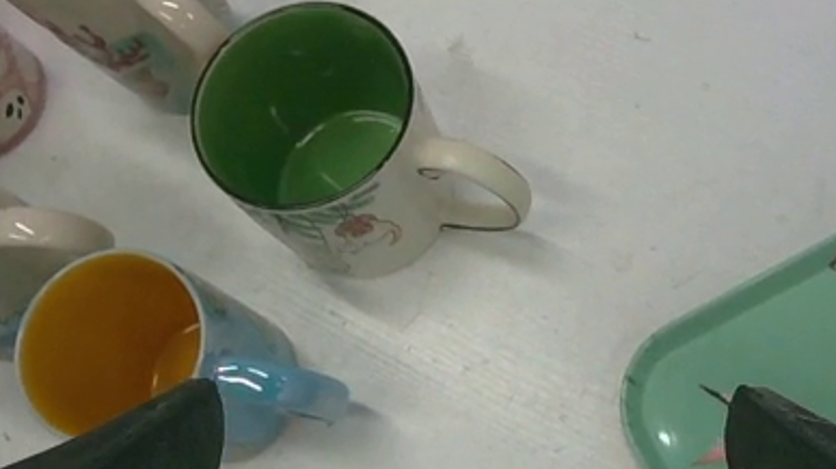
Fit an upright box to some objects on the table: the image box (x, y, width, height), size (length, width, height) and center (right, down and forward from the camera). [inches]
white mug green interior: [192, 2, 339, 275], [5.6, 4.0, 4.3], [-1.1, -1.1, 16.8] in

